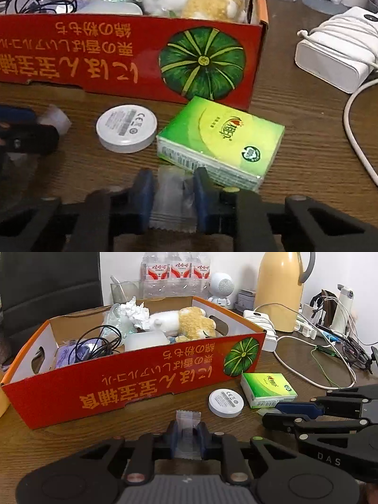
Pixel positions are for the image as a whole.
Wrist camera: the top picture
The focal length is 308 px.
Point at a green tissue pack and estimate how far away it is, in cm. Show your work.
Location: (219, 140)
Opposite edges: (166, 125), (272, 163)
Span in the image = sqrt((272 - 166)**2 + (163 - 125)**2) = 113 px
Real span ~ 6.5 cm
Distance from the camera = focal length * real span / span in the image = 308 * 6.5 / 113 = 17.7 cm
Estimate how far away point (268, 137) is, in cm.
17.4
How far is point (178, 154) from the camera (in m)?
0.173
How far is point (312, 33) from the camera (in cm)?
28.7
